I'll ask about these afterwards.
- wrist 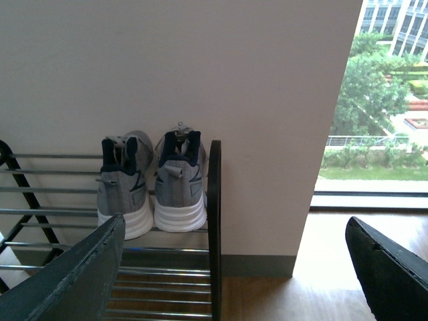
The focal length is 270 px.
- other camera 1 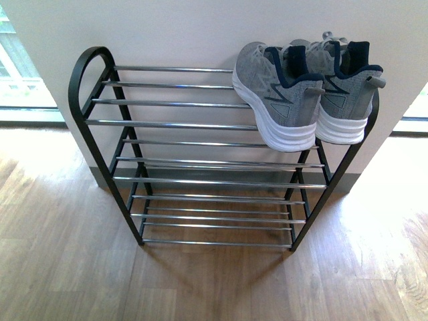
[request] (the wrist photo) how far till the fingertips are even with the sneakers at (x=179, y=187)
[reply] 225 millimeters more.
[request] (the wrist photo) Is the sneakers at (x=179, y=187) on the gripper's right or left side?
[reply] I'd say left.
